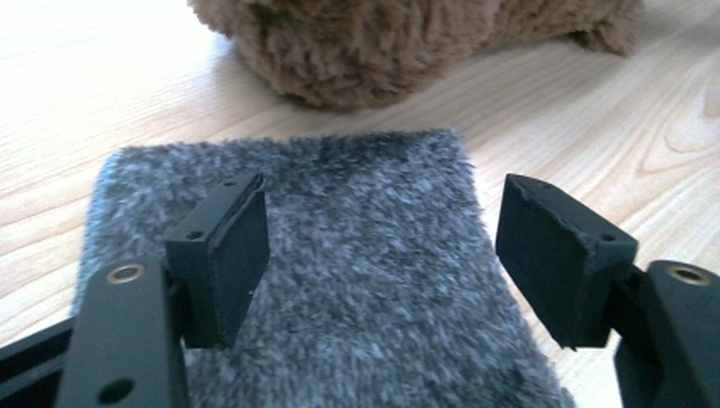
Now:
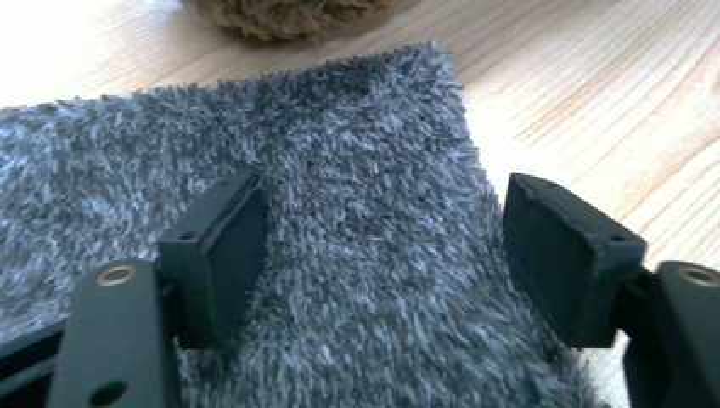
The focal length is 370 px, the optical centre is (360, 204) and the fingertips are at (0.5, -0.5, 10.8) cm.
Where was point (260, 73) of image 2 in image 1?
[319, 135]
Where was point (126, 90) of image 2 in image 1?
[193, 137]
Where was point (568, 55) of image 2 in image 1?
[538, 139]
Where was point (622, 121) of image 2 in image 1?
[576, 191]
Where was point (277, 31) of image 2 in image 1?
[332, 102]
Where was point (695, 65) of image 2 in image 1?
[625, 155]
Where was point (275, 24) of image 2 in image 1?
[334, 99]
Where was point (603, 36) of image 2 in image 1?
[563, 127]
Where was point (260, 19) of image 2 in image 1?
[326, 95]
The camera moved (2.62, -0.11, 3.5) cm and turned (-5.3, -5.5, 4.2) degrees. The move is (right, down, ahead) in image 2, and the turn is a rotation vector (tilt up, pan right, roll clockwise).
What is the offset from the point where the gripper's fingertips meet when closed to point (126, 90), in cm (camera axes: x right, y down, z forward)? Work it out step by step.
Match in image 1: (193, 137)
Lens distortion: small
Corrected for the turn = (193, 137) rotated by (5.3, 5.5, -4.2) degrees = (226, 115)
Parallax in x = 226 - 126 = 100 px
Pixels from centre = 226 - 360 = -134 px
Depth = (focal length · move right - pixels from centre · move ahead) / parallax = (370 · 2.62 - (-134) · 3.5) / 100 = (969.4 - (-469)) / 100 = 1438.4 / 100 = 14.4 cm
Right of the camera = (x - centre x) · depth / focal length = (126 - 360) · 14.4 / 370 = -9.1 cm
Down from the camera = (y - centre y) · depth / focal length = (90 - 204) · 14.4 / 370 = -4.4 cm
Offset = (right, down, depth) - fingertips = (-9.1, -4.4, 14.4) - (0.5, -0.5, 10.8) = (-9.6, -3.9, 3.6) cm
Between the fingers? no
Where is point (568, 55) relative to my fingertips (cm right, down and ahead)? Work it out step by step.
Match in image 1: (538, 139)
Lens distortion: small
Corrected for the turn = (538, 139) rotated by (5.3, 5.5, -4.2) degrees = (582, 83)
Parallax in y = 83 - 55 = 28 px
Pixels from centre = 83 - 204 = -121 px
Depth = (focal length · move down - pixels from centre · move ahead) / parallax = (370 · (-0.11) - (-121) · 3.5) / 28 = (-40.7 - (-423.5)) / 28 = 382.8 / 28 = 13.7 cm
Right of the camera = (x - centre x) · depth / focal length = (568 - 360) · 13.7 / 370 = 7.7 cm
Down from the camera = (y - centre y) · depth / focal length = (55 - 204) · 13.7 / 370 = -5.5 cm
Offset = (right, down, depth) - fingertips = (7.7, -5.5, 13.7) - (0.5, -0.5, 10.8) = (7.2, -5.0, 2.9) cm
Between the fingers? no
